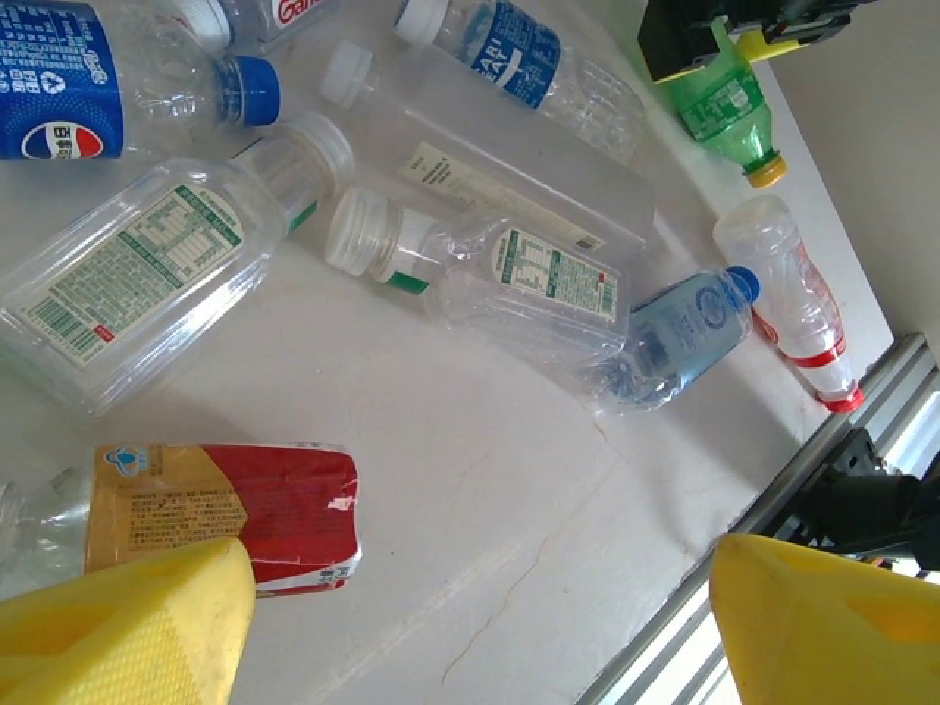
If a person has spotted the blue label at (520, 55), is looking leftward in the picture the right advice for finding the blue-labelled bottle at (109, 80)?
yes
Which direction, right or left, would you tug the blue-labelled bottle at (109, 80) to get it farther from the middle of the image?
left
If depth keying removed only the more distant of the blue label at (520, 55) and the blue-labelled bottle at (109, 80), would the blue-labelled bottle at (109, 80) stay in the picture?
yes
